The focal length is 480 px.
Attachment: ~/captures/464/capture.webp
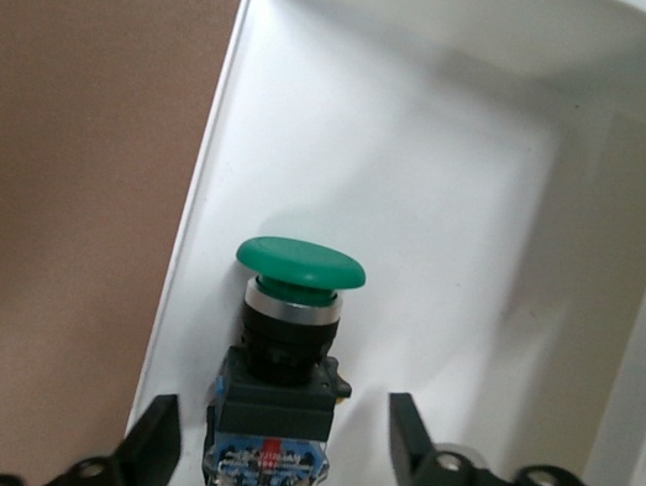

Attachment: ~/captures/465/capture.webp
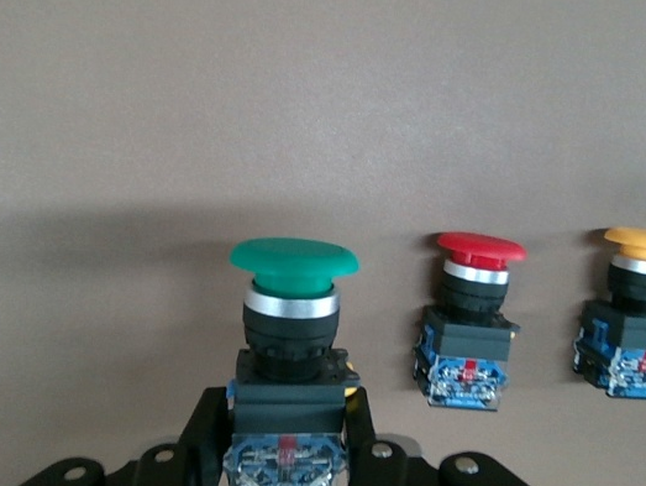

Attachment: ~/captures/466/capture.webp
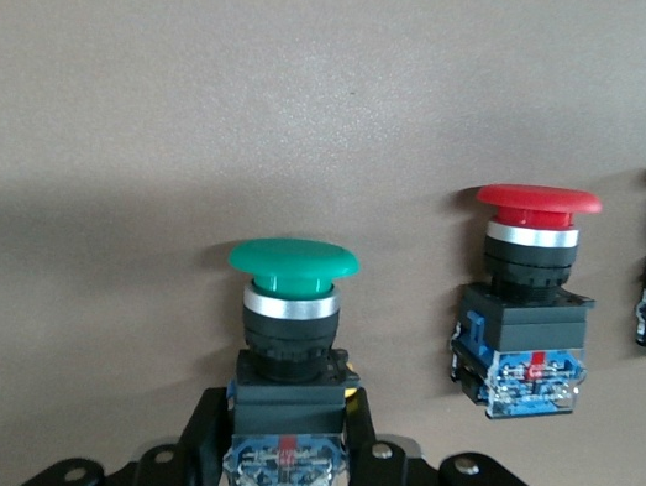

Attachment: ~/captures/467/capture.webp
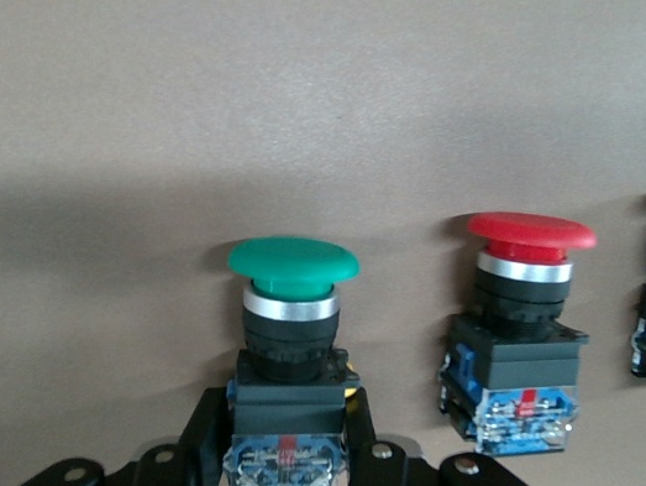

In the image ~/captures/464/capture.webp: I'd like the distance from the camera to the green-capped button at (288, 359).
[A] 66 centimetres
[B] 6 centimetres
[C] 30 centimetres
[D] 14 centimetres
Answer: D
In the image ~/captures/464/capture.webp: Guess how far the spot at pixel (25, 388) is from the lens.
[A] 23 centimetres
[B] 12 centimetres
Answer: A
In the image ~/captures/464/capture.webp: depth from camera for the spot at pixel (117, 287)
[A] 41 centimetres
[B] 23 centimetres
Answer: B
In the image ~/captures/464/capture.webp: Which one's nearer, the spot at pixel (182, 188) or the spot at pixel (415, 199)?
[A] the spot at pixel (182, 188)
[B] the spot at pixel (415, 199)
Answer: B
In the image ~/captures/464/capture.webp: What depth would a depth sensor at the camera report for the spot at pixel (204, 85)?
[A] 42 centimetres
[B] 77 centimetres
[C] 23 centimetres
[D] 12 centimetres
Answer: C
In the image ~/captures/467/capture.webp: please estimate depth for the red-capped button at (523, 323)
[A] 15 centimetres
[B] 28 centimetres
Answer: A
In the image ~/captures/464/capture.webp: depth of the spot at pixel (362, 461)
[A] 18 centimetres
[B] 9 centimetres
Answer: A
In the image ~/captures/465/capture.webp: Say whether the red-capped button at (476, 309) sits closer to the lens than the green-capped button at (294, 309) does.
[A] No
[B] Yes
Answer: A
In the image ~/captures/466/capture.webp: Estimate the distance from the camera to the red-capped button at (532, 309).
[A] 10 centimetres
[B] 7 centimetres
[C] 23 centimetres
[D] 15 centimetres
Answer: D
